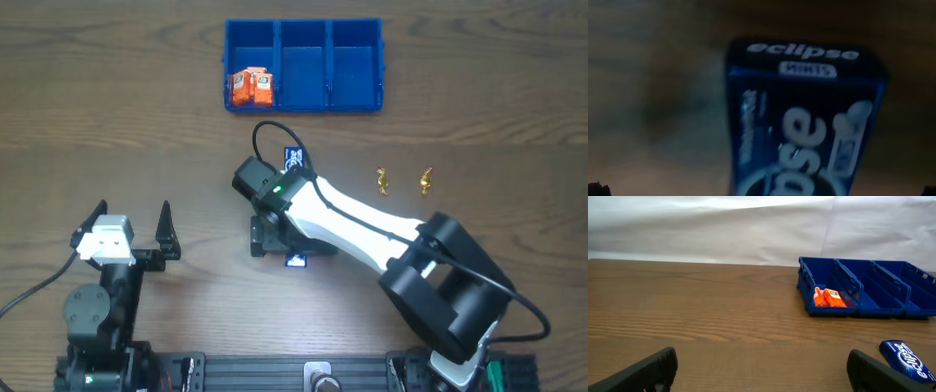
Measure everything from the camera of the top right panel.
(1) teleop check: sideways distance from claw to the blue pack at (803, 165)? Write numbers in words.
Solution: nine millimetres to the right
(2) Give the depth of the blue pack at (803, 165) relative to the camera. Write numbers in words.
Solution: ninety millimetres
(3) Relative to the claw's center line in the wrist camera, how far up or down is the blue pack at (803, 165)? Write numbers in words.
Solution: twelve millimetres up
